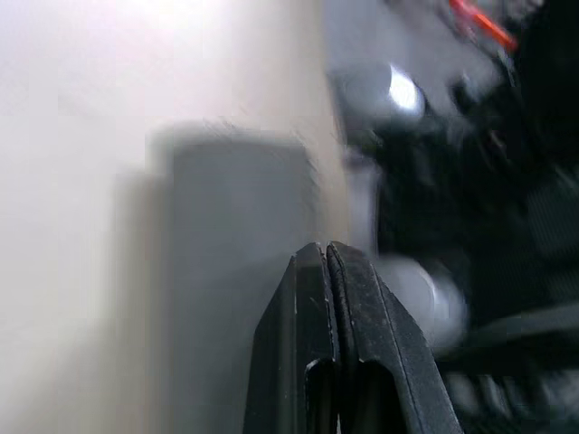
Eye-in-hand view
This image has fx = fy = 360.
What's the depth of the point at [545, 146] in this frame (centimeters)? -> 21.6 cm
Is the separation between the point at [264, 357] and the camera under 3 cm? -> nope
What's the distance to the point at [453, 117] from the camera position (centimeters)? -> 30.6 cm
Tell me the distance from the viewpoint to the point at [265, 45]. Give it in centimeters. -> 18.3 cm
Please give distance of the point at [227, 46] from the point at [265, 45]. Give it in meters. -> 0.022 m
